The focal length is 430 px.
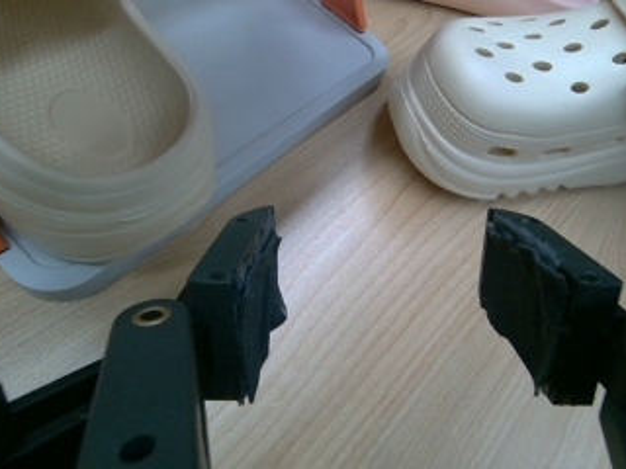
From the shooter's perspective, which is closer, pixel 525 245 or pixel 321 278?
pixel 525 245

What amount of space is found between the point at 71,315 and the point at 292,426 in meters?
0.10

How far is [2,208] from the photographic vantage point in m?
0.15

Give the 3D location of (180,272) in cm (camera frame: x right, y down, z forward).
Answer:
(-5.9, 1.7, 19.4)

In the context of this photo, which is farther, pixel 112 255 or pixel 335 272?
pixel 335 272

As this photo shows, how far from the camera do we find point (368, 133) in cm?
25.5

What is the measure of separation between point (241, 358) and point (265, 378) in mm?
109

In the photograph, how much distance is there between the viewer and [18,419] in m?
0.06

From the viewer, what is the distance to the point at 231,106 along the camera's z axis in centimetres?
23.2

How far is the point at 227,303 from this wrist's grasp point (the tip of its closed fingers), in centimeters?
5.0

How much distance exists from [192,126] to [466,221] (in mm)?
158

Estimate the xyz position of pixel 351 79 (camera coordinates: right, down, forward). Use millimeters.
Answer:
(24, -95, 258)

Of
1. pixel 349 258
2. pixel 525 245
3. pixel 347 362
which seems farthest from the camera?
pixel 349 258

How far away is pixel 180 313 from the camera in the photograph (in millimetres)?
72

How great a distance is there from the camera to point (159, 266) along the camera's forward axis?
19.3cm

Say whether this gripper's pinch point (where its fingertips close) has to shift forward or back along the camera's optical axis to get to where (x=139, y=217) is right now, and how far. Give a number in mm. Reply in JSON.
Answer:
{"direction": "forward", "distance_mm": 41}

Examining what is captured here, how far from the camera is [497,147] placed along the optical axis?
219 mm

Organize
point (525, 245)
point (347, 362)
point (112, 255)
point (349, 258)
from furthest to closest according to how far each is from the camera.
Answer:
point (349, 258) > point (347, 362) > point (112, 255) > point (525, 245)

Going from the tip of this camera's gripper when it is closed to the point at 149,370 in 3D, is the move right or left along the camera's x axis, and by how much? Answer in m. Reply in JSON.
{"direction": "left", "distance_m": 0.039}

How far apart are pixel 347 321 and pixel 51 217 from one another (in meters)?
0.12

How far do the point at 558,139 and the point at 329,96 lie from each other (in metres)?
0.13

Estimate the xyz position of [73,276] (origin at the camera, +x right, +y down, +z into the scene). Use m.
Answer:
(-0.094, 0.017, 0.173)

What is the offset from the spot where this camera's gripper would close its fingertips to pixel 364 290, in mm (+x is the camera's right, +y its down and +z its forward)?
(9, 20, 93)

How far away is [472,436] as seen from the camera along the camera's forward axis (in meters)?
0.18

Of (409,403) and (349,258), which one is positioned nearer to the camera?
(409,403)

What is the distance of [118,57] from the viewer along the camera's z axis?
7.13 inches
